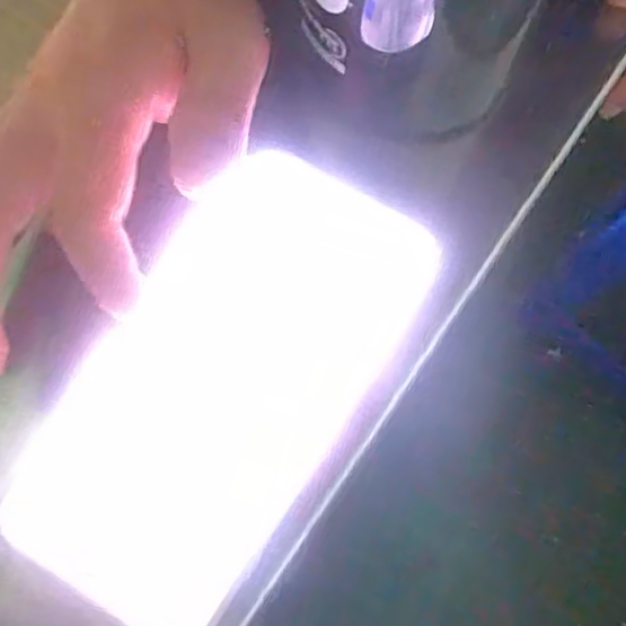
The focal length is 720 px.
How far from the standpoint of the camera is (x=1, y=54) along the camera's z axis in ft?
1.100

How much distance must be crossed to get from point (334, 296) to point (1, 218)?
0.385ft

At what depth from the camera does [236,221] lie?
269 mm

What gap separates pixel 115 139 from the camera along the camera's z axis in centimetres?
22.1

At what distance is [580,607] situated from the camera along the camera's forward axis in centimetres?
128.8

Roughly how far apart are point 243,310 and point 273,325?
0.041 ft

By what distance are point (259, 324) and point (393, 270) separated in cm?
5.6

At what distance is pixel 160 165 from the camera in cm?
22.9

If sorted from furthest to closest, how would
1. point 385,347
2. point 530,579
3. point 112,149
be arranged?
point 530,579, point 385,347, point 112,149

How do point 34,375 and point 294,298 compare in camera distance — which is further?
point 294,298

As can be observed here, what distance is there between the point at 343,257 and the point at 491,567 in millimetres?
1232

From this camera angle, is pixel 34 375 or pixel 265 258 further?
pixel 265 258

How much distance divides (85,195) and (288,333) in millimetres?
87

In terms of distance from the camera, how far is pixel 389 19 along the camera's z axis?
0.240 meters

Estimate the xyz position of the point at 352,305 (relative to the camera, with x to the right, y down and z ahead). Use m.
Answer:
(0.015, -0.003, 0.273)

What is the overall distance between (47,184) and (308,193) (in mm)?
98

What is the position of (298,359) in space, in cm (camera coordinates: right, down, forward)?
(-0.5, 1.7, 26.3)

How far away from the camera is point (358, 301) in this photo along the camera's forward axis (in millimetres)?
273

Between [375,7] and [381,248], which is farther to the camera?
[381,248]

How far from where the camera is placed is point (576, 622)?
127.8 centimetres

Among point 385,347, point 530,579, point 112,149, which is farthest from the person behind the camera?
point 530,579

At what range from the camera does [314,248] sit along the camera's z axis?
276mm

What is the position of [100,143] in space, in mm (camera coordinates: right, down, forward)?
(-64, -51, 221)
